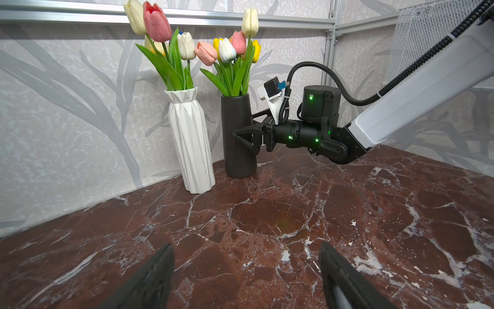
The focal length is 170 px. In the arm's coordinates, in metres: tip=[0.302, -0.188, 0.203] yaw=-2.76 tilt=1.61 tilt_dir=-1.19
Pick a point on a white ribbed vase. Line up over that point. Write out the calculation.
White ribbed vase: at (186, 113)
Spot straight below the gripper: below the picture
Gap right in the picture ≈ -0.122 m
Gap up in the picture ≈ 0.308 m
Picture right, in the arm's axes = (cos(yaw), sin(yaw)) = (cos(-2.76), sin(-2.76)) = (-0.928, -0.372)
Picture up, in the arm's axes = (-sin(yaw), cos(yaw)) = (0.372, -0.928)
Move = gap right × picture right + gap up × picture up = -0.122 × (-0.928, -0.372) + 0.308 × (0.372, -0.928) = (0.228, -0.240) m
New position = tip + move = (0.302, -0.188) + (0.228, -0.240) = (0.530, -0.428) m
Distance to move = √(0.228² + (-0.240)²) = 0.331 m
Lined up already (within 0.02 m)? 0.331 ≥ 0.02, so no
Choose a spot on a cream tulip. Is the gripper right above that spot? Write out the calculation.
Cream tulip: at (134, 11)
Spot straight below the gripper: below the picture
Gap right in the picture ≈ -0.161 m
Gap up in the picture ≈ 0.278 m
Picture right, in the arm's axes = (cos(yaw), sin(yaw)) = (cos(-2.76), sin(-2.76)) = (-0.928, -0.372)
Picture up, in the arm's axes = (-sin(yaw), cos(yaw)) = (0.372, -0.928)
Move = gap right × picture right + gap up × picture up = -0.161 × (-0.928, -0.372) + 0.278 × (0.372, -0.928) = (0.253, -0.198) m
New position = tip + move = (0.302, -0.188) + (0.253, -0.198) = (0.555, -0.386) m
Distance to move = √(0.253² + (-0.198)²) = 0.321 m
Lined up (within 0.02 m)? 0.321 ≥ 0.02, so no
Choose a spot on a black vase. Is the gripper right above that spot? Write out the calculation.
Black vase: at (240, 162)
Spot straight below the gripper: below the picture
Gap right in the picture ≈ -0.018 m
Gap up in the picture ≈ 0.368 m
Picture right, in the arm's axes = (cos(yaw), sin(yaw)) = (cos(-2.76), sin(-2.76)) = (-0.928, -0.372)
Picture up, in the arm's axes = (-sin(yaw), cos(yaw)) = (0.372, -0.928)
Move = gap right × picture right + gap up × picture up = -0.018 × (-0.928, -0.372) + 0.368 × (0.372, -0.928) = (0.154, -0.335) m
New position = tip + move = (0.302, -0.188) + (0.154, -0.335) = (0.456, -0.523) m
Distance to move = √(0.154² + (-0.335)²) = 0.369 m
Lined up (within 0.02 m)? 0.369 ≥ 0.02, so no
